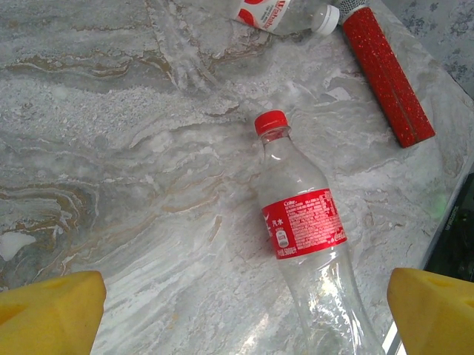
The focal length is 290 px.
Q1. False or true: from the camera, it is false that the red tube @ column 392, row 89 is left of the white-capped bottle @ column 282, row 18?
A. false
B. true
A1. B.

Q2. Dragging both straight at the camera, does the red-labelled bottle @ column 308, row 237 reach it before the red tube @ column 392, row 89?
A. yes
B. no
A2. A.

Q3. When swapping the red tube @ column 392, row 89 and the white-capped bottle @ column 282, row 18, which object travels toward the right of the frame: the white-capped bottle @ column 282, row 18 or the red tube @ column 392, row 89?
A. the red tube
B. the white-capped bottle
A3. B.

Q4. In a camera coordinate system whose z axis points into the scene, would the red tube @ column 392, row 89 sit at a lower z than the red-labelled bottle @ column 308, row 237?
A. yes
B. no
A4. B.

